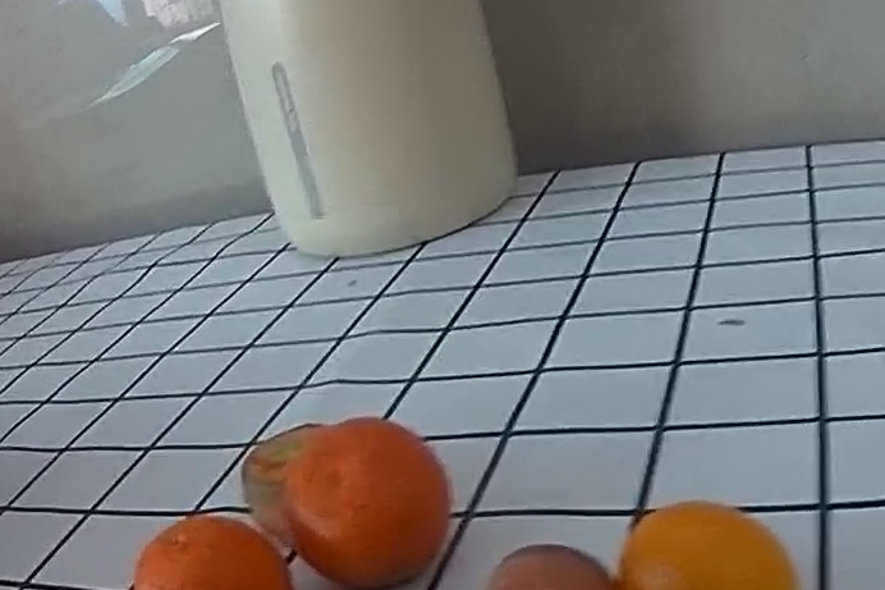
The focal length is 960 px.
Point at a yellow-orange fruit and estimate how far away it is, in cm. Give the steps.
Position in the image: (711, 576)
Opposite edges: (616, 573), (800, 586)
Apparent span = √((800 - 616)² + (586 - 573)²) = 184 px
True span ≈ 3.7 cm
Depth = focal length · true span / apparent span = 960 · 3.7 / 184 = 19.3 cm
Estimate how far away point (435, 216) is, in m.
0.463
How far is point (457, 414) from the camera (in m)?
0.311
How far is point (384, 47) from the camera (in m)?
0.422
